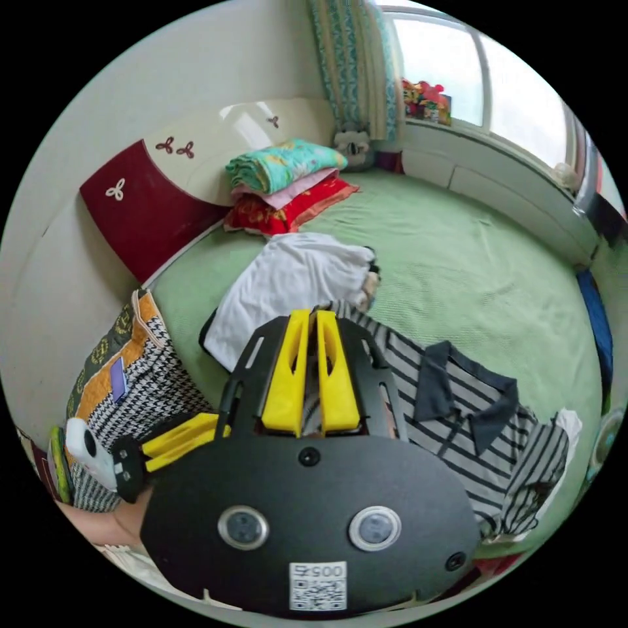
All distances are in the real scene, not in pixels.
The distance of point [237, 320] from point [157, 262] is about 24.2 inches.
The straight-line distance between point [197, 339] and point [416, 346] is 21.8 inches.
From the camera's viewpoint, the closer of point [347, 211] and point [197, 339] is point [197, 339].
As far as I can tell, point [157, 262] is 22.9 inches from the camera.
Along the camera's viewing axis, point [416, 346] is 14.0 inches out.
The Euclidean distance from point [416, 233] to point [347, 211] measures 12.3 inches.
